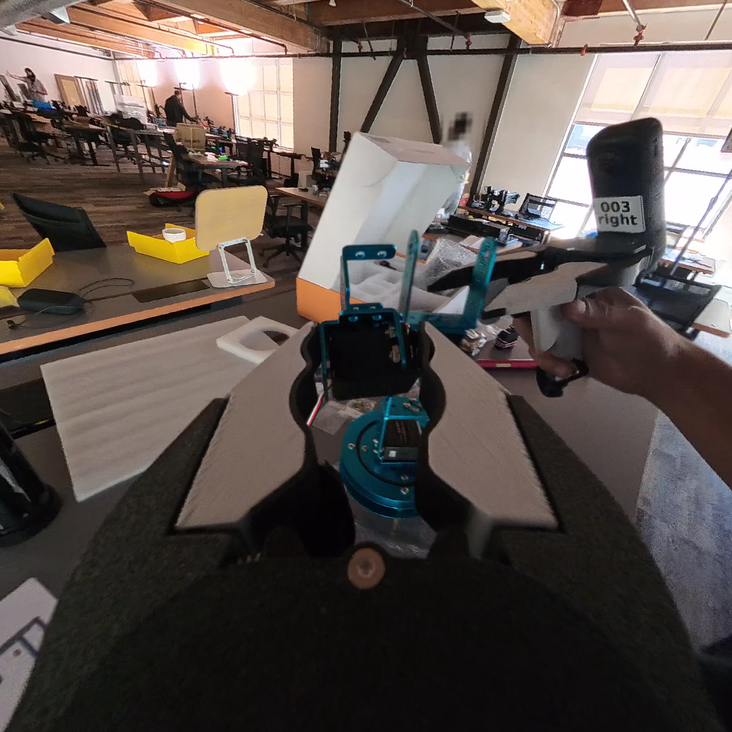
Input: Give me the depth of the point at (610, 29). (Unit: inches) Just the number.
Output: 166.1
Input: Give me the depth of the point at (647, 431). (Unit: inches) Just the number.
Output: 20.8
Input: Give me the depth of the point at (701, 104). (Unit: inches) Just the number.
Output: 158.0
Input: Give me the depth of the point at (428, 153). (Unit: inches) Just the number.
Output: 23.0
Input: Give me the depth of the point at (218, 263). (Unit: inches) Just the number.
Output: 62.2
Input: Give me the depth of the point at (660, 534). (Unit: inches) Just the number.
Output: 61.6
